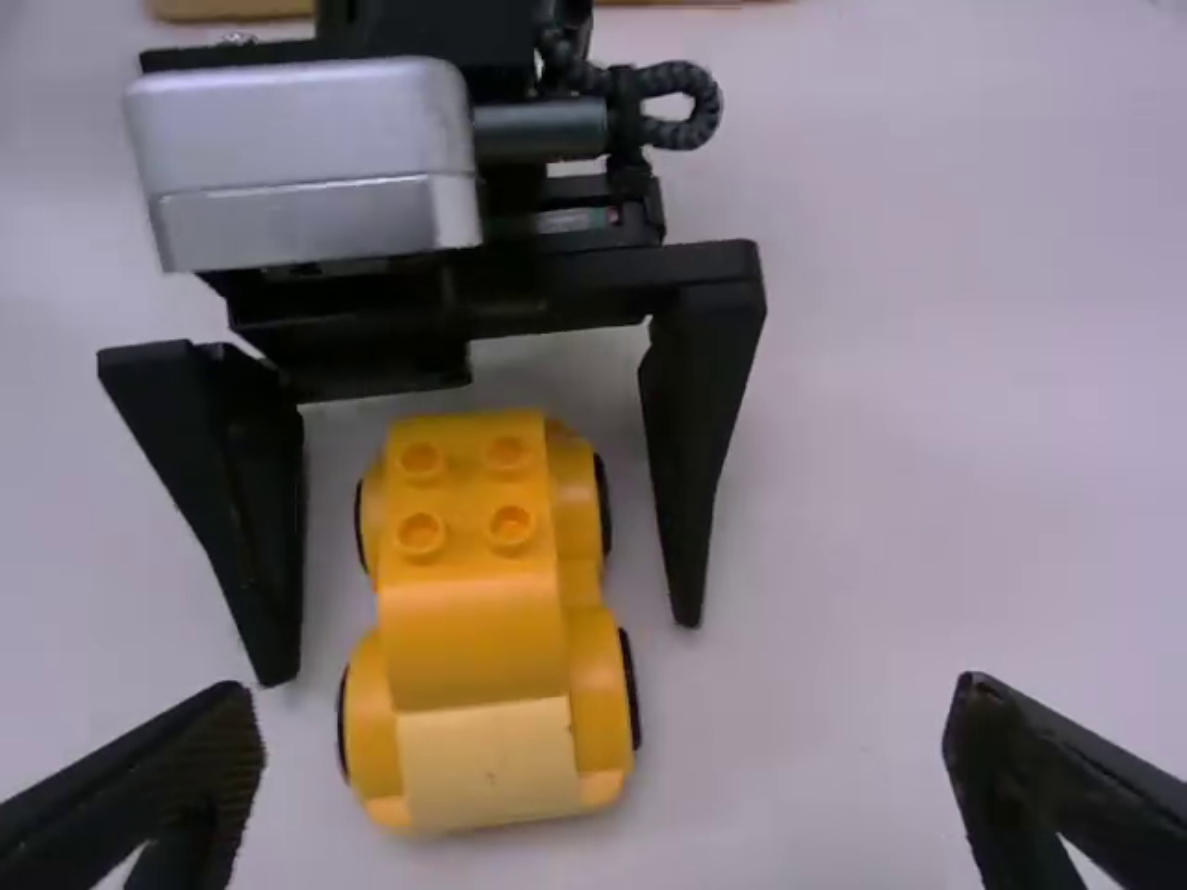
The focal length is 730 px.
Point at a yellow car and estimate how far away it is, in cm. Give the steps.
Position in the image: (473, 633)
Edges: (468, 415), (495, 825)
Span in the image = √((495 - 468)² + (825 - 415)²) = 411 px
Real span ≈ 8.0 cm
Distance from the camera = focal length × real span / span in the image = 730 × 8.0 / 411 = 14.2 cm
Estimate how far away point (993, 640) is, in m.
0.182
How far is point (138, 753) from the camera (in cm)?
7.2
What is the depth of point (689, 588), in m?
0.172
